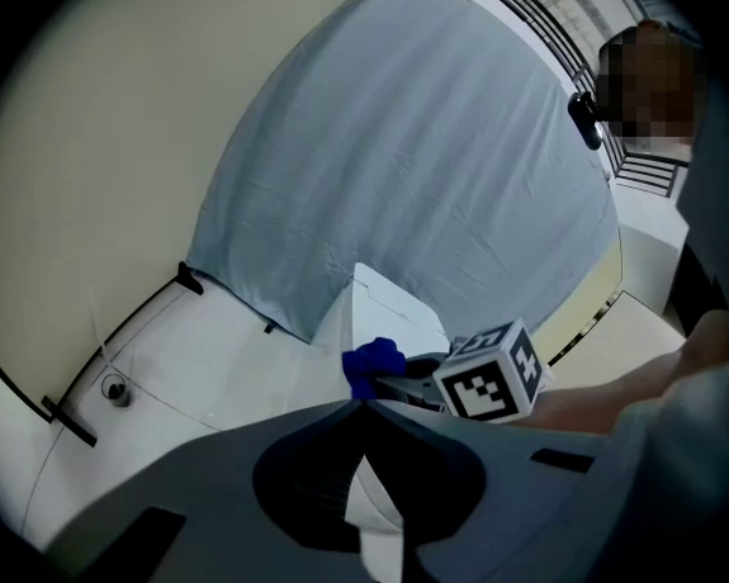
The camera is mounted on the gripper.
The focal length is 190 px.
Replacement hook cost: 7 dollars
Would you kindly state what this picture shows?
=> The picture shows a wide-angle view over a gripper towards a draped grey-blue fabric, with a marker cube, a bright blue object, a pale floor and a person whose face is pixelated.
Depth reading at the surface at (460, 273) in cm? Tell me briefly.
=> The camera is 79.5 centimeters from the surface at (460, 273).
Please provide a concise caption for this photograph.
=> A fisheye view shows a gripper in front of a large grey-blue sheet of fabric, with a person nearby.
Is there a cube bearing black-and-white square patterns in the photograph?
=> Yes, a cube bearing black-and-white square patterns is visible.
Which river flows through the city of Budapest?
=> The Danube
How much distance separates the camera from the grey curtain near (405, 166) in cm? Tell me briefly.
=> Depth: 61.7 centimeters.
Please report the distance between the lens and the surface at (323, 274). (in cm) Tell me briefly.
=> About 79.9 centimeters from the camera.
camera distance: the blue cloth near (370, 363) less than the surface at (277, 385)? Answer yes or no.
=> yes
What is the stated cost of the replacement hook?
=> The stated cost of the replacement hook is 7 dollars.
